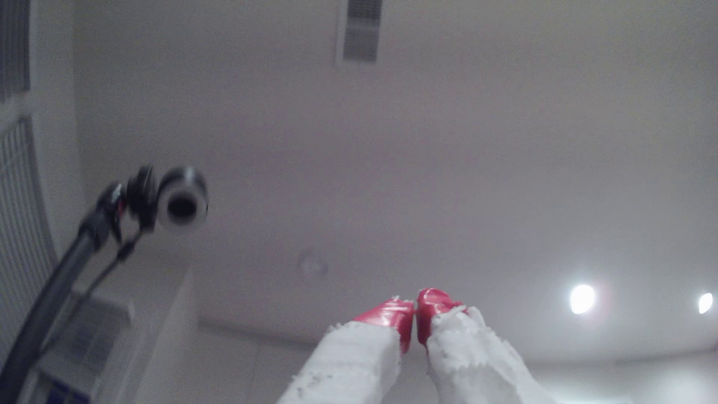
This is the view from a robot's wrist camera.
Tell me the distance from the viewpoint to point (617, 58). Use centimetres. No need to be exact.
118
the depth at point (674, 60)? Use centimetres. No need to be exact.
114
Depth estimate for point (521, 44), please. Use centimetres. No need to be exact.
120
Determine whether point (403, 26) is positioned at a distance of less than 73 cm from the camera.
no
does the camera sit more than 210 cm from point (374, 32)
no
